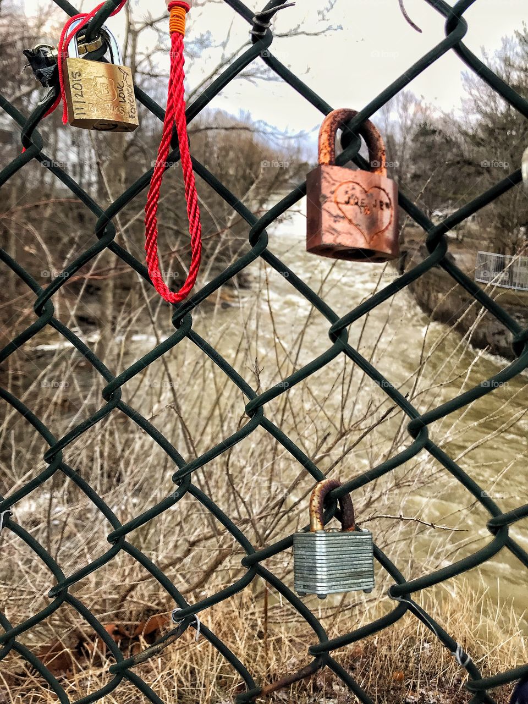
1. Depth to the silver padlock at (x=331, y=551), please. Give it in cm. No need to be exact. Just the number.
46
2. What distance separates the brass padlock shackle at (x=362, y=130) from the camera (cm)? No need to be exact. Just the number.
43
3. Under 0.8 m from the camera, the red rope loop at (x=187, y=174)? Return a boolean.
true
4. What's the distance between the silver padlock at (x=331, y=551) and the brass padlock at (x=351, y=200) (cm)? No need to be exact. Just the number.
17
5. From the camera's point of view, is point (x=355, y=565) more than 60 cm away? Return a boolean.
false
